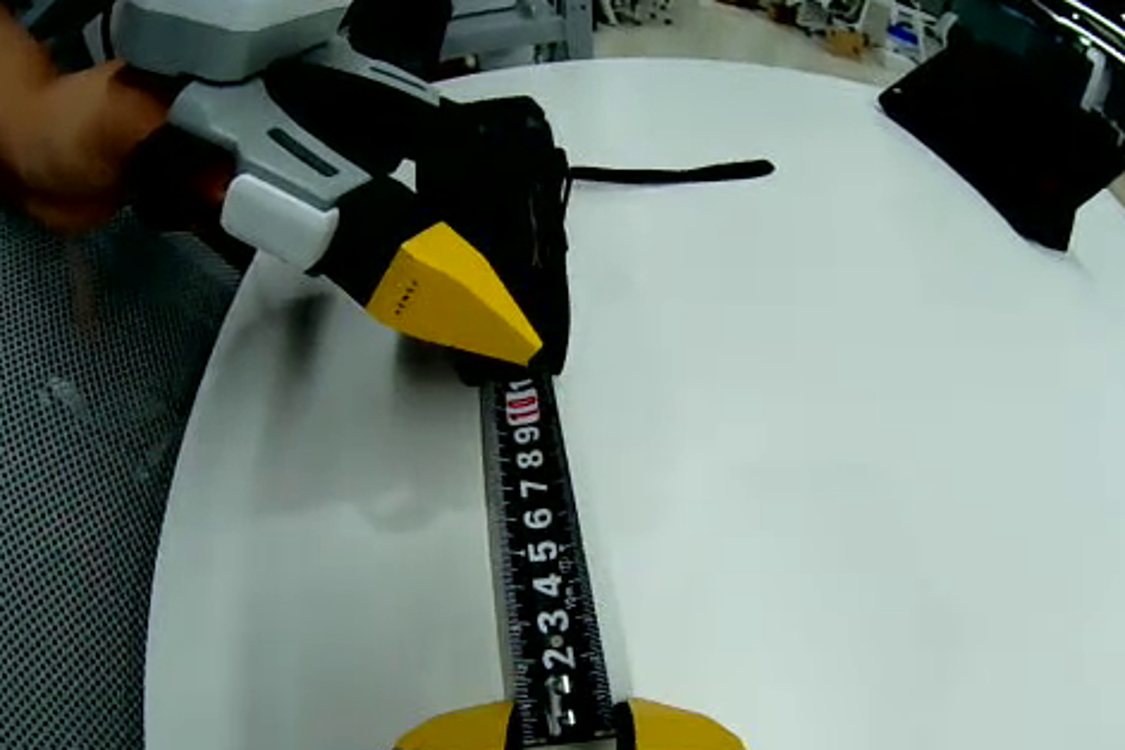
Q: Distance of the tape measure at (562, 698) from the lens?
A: 0.105 m
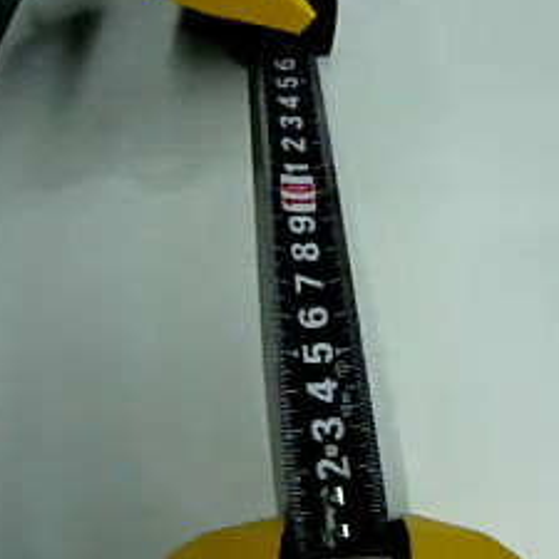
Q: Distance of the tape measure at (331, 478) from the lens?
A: 0.109 m
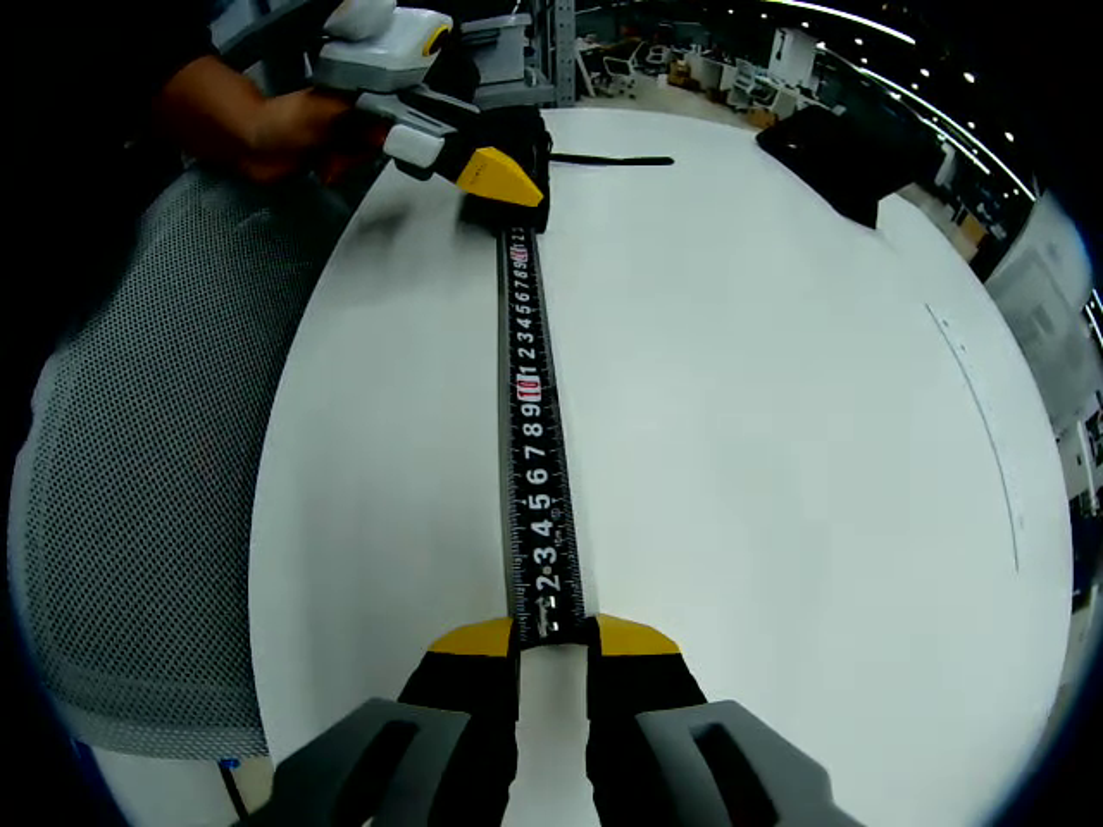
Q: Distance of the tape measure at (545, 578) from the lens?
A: 0.113 m
